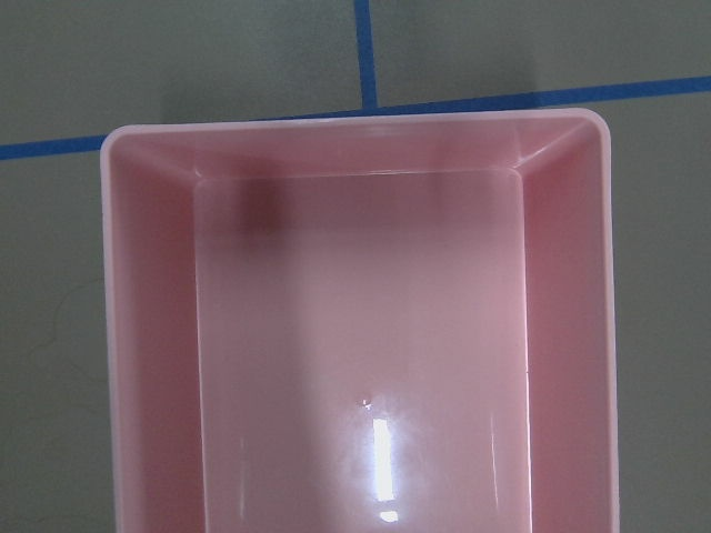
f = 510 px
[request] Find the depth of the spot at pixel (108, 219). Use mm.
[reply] About 254 mm
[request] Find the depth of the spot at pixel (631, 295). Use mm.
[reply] About 349 mm
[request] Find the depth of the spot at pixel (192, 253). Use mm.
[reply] About 349 mm
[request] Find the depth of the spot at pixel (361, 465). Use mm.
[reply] About 353 mm
